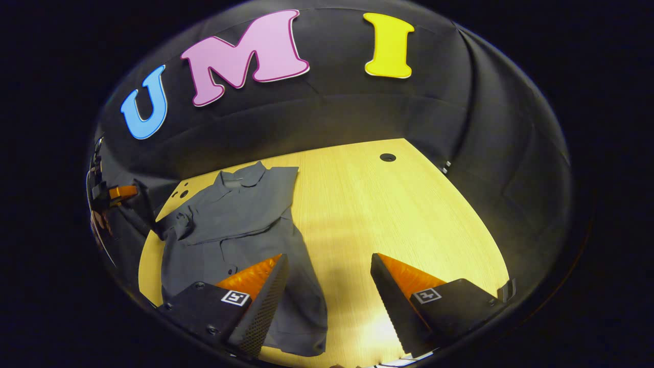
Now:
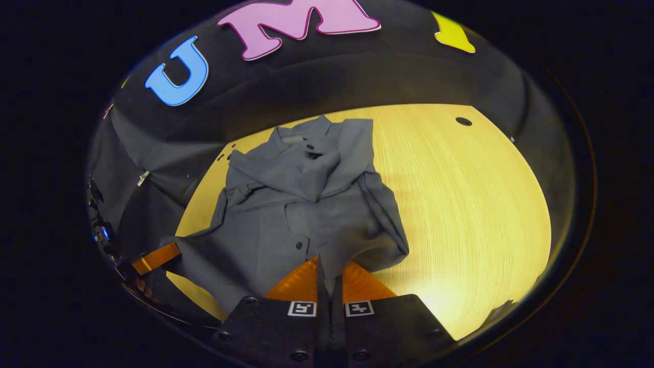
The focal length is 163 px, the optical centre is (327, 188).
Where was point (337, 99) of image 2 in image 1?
[271, 146]
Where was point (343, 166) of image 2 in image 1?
[265, 211]
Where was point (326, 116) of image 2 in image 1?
[262, 162]
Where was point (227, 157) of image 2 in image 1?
[180, 195]
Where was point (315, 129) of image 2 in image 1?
[250, 176]
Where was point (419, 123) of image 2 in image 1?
[342, 165]
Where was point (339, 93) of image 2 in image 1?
[272, 141]
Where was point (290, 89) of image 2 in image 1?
[232, 136]
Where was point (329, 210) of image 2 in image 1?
[252, 247]
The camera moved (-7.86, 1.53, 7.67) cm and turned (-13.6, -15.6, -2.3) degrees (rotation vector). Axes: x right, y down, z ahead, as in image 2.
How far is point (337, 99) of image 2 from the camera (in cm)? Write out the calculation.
In image 1: (271, 146)
Lens distortion: too large to triangulate
Estimated depth ≈ 46.4 cm
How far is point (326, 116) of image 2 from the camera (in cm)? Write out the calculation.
In image 1: (262, 162)
Lens distortion: too large to triangulate
Estimated depth ≈ 52.9 cm
